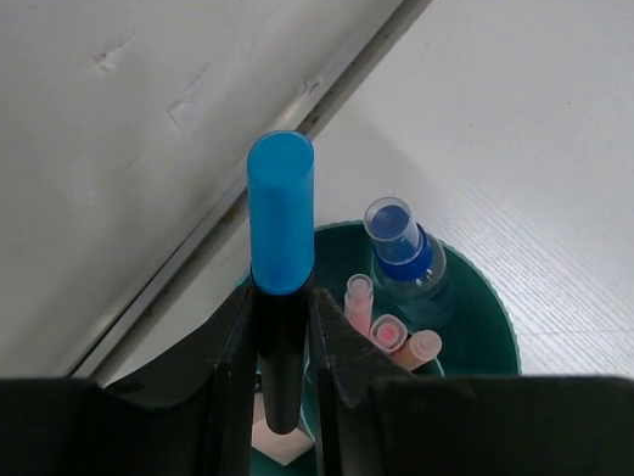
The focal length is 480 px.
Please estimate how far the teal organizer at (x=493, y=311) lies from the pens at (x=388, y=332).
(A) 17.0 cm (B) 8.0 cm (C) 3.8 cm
(B) 8.0 cm
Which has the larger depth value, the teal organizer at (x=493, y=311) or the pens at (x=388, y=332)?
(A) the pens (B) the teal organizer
(B) the teal organizer
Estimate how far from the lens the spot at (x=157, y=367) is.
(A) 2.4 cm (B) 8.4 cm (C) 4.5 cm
(B) 8.4 cm
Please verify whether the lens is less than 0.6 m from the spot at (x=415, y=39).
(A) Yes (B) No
(A) Yes
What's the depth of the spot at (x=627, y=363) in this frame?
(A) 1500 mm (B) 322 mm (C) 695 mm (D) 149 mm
(B) 322 mm
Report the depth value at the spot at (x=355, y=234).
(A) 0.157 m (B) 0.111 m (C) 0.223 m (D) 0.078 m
(C) 0.223 m
